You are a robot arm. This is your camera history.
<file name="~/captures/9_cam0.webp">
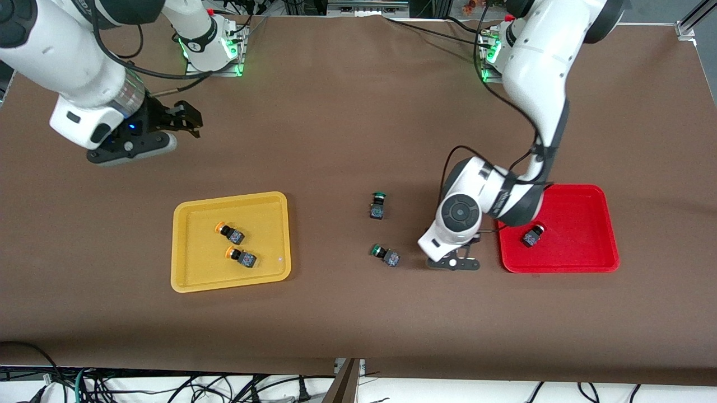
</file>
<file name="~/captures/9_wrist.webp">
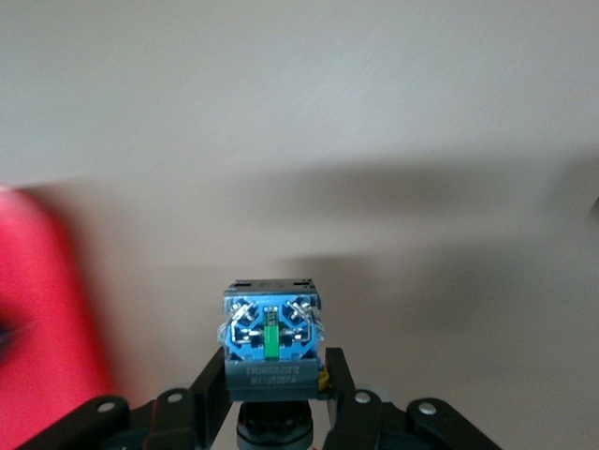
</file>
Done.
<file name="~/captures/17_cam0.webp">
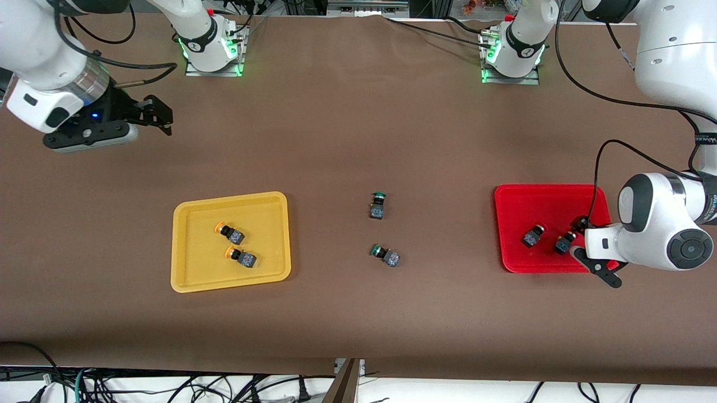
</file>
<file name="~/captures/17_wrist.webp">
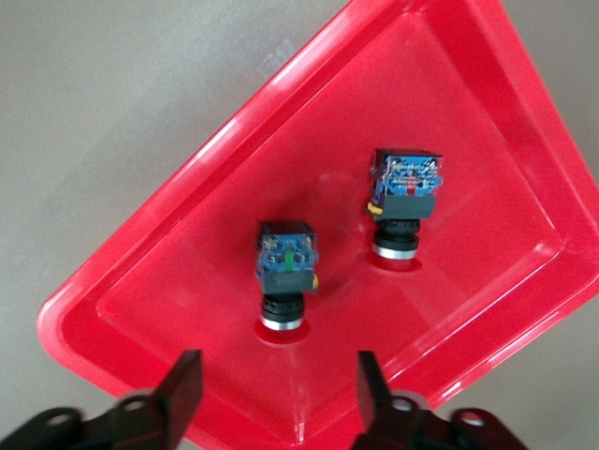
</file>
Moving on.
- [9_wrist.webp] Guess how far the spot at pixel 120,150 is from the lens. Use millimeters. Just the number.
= 214
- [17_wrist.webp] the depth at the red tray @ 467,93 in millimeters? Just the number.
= 224
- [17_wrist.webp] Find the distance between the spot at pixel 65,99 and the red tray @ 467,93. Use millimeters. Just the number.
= 237
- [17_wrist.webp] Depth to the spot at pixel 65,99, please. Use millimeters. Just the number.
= 203
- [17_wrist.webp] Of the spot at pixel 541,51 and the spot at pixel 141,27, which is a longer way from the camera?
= spot at pixel 541,51
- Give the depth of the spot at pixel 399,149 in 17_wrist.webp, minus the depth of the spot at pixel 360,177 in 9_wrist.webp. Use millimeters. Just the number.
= 36
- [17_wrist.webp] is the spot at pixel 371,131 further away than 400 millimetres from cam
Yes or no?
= No.
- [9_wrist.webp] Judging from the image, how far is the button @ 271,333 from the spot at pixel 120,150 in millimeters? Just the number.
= 154
